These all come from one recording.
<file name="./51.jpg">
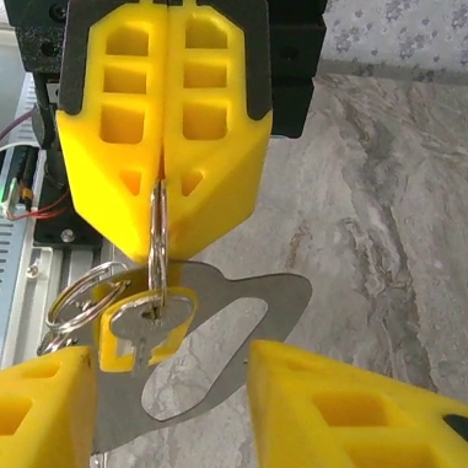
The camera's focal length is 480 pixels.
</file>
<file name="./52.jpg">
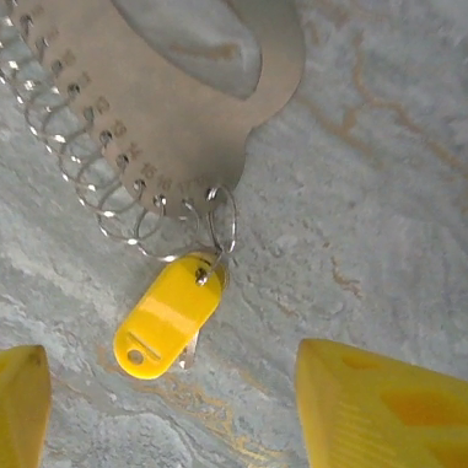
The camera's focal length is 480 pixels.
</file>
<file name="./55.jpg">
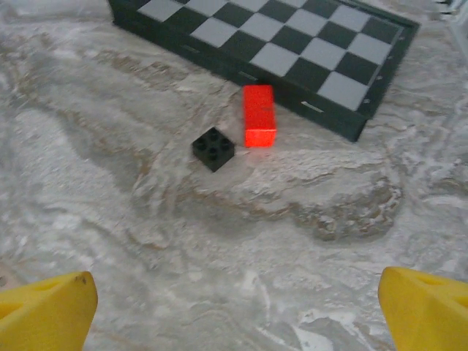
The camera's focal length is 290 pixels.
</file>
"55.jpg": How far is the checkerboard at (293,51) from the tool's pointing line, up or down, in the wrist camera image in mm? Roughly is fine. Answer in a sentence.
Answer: Moving 62 millimeters up aligns it.
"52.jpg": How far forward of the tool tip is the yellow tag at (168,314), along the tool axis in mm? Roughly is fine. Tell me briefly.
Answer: 60 millimeters.
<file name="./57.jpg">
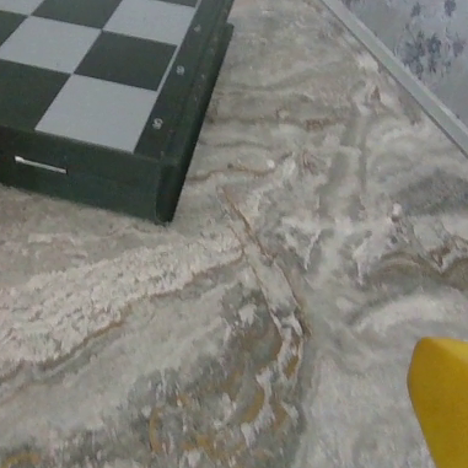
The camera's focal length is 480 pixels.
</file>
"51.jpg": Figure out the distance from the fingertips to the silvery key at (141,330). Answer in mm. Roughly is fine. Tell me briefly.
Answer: approx 16 millimeters
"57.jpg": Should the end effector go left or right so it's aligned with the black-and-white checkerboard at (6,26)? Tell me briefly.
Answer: Left, I think.
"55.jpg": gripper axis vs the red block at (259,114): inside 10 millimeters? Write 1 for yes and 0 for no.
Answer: 0
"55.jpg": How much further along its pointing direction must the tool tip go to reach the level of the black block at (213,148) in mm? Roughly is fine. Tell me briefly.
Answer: Roughly 191 millimeters ahead of the tips.
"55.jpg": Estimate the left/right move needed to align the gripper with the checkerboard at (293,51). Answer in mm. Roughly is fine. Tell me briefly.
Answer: About 65 millimeters to the right.
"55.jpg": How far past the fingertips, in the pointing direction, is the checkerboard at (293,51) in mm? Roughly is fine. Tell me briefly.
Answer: Around 274 millimeters forward.
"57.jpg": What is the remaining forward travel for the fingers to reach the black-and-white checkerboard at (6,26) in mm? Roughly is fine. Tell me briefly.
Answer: 182 millimeters along the approach axis.
